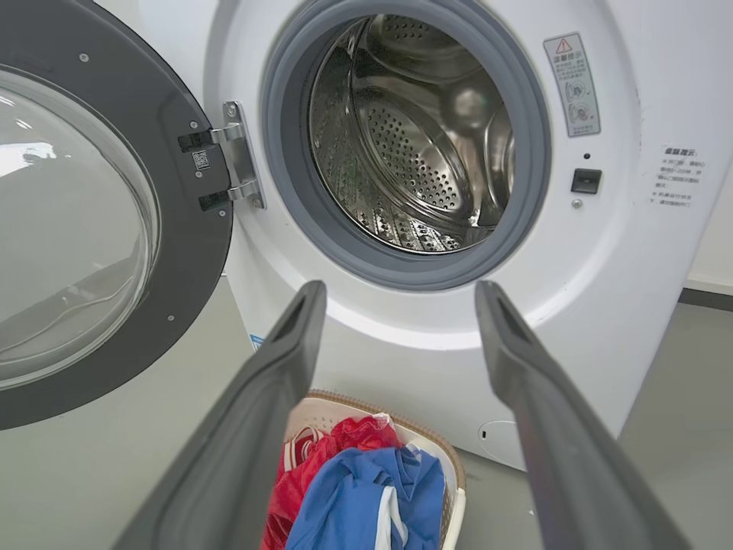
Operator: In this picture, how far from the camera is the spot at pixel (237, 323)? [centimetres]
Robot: Approx. 99.8cm
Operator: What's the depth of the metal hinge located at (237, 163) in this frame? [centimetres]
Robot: Approx. 50.1cm
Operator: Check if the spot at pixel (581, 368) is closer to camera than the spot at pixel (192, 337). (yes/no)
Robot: Yes
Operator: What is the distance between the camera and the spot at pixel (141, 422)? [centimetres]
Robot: Approx. 76.5cm
